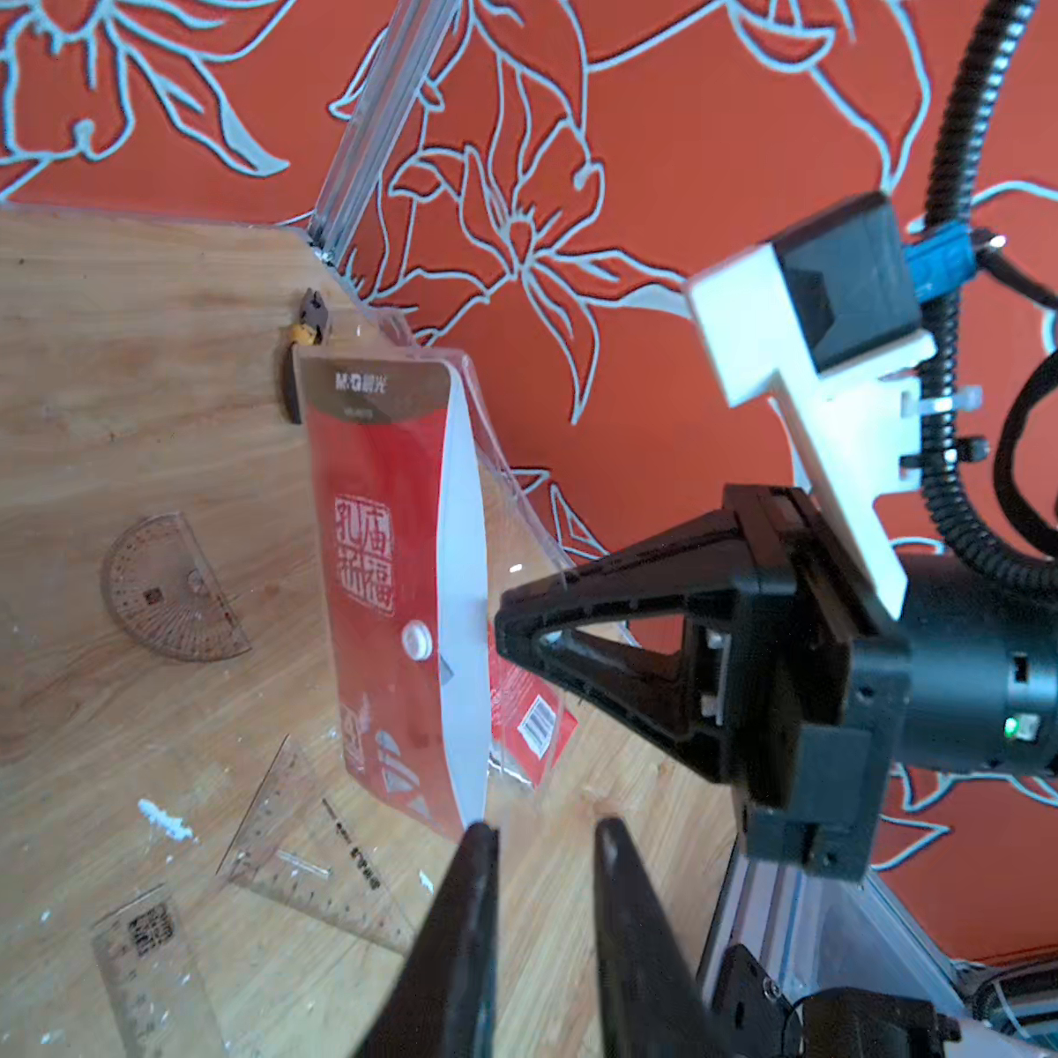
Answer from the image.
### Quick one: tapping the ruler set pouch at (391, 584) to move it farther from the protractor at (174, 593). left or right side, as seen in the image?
left

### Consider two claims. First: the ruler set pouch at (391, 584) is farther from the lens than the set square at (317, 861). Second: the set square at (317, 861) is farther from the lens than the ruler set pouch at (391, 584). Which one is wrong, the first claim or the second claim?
the first claim

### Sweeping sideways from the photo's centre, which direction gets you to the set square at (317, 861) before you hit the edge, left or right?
left

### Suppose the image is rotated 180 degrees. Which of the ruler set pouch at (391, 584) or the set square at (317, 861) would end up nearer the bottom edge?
the ruler set pouch

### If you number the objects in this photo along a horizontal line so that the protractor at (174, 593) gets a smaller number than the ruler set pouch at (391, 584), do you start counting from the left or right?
left

